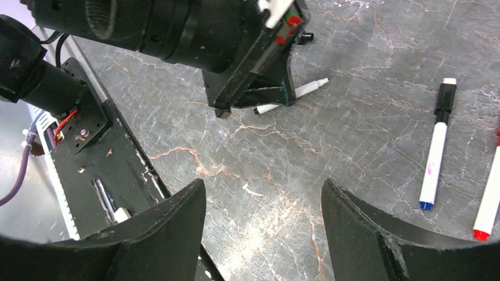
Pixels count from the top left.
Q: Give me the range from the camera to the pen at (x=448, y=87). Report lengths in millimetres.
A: 225 mm
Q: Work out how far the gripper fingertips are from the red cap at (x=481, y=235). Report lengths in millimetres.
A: 158 mm
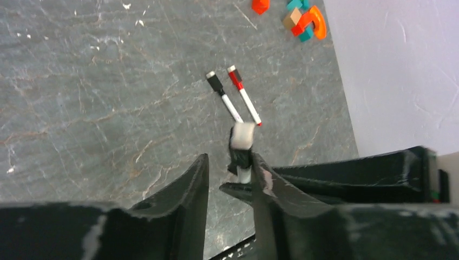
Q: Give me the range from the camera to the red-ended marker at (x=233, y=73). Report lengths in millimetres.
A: 389 mm
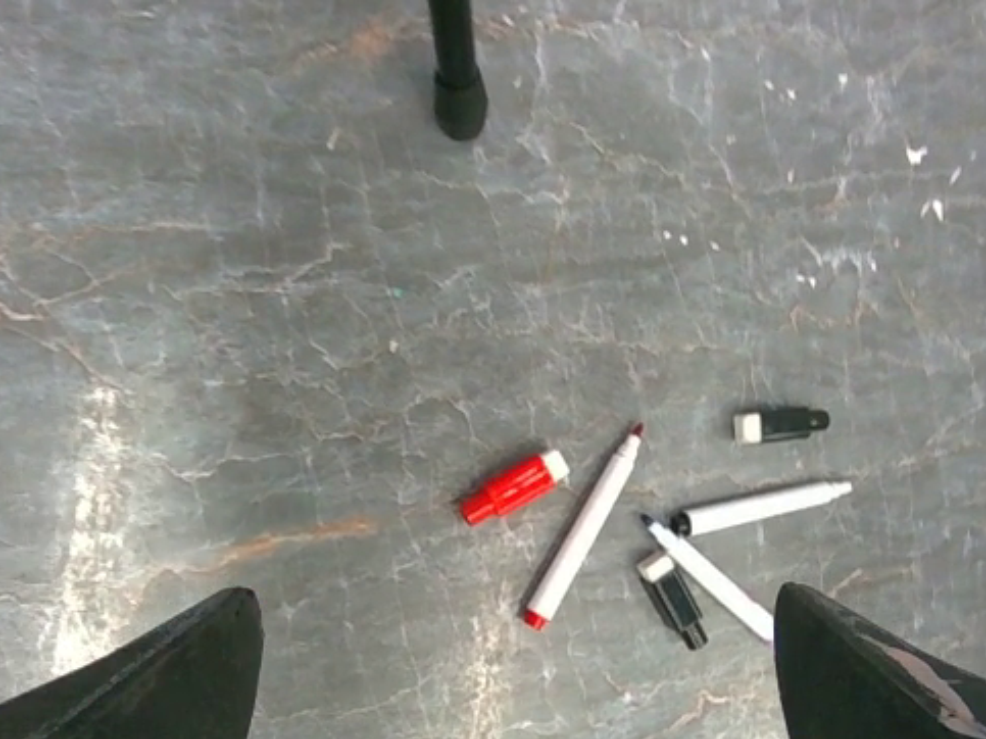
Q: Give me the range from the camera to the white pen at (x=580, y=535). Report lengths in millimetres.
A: 329 mm
